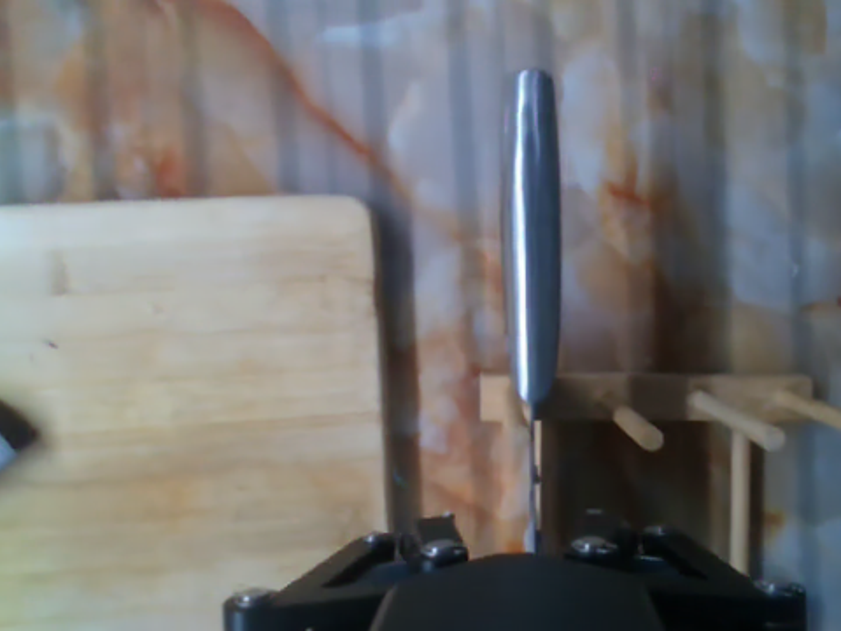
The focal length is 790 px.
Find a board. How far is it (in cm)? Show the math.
Location: (172, 335)
Endpoints: (27, 414), (381, 414)
Span in pixels = 381 - 27 = 354 px
Real span ~ 14.8 cm
Depth = focal length * real span / span in pixels = 790 * 14.8 / 354 = 33.0 cm
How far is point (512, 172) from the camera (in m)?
0.274
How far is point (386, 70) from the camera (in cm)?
36.3
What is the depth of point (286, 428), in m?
0.351
